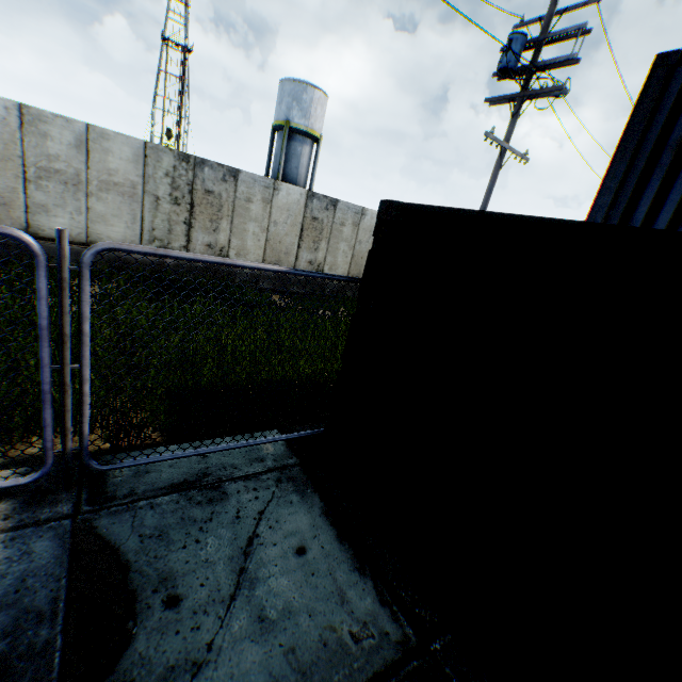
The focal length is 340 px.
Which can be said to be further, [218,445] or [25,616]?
[218,445]

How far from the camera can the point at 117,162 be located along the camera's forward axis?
8.86 metres

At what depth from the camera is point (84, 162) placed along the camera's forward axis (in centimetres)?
852

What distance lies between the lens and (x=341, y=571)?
9.34ft

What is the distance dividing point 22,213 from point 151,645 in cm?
1029

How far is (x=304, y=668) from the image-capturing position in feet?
7.13

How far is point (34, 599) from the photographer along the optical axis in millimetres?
2189

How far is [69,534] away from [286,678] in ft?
6.29

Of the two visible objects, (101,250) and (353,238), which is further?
(353,238)

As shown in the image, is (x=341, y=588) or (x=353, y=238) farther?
(x=353, y=238)

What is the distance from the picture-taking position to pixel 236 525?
3.02 m

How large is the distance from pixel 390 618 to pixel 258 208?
1117cm

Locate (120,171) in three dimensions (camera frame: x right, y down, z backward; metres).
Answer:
(-5.78, -4.47, -8.96)

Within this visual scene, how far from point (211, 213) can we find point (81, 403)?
9.09 m

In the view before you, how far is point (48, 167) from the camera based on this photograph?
8.22 metres

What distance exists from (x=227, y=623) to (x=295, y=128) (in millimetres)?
31611

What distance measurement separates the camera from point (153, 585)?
7.95 ft

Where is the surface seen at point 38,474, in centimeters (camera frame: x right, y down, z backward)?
(-248, 110, -279)

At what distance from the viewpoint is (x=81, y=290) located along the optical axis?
2.47m

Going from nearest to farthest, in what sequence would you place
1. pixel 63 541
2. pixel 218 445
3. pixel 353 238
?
pixel 63 541 → pixel 218 445 → pixel 353 238

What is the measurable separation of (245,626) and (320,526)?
1.02 meters

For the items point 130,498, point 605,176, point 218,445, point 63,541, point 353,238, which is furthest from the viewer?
point 353,238

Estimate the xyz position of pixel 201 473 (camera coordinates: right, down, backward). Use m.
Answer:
(-1.43, 1.36, -3.50)
